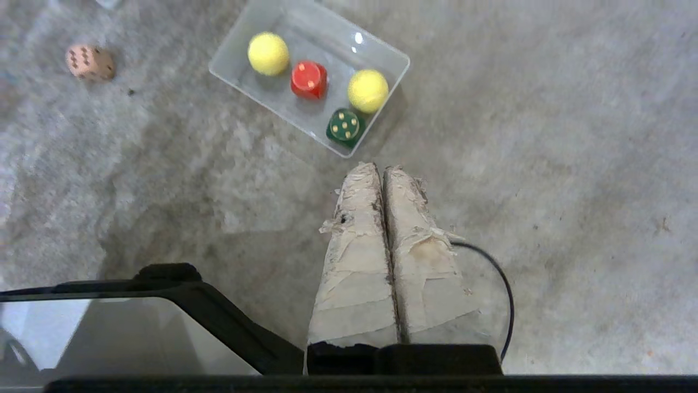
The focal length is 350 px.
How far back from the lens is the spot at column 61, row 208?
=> 64.6 cm
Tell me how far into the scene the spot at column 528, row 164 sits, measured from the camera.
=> 58.6 cm
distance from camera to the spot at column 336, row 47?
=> 61.3 cm
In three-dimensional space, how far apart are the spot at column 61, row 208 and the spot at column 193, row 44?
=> 39.1 cm
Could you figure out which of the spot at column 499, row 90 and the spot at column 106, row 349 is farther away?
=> the spot at column 499, row 90
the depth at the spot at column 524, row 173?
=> 58.6 cm
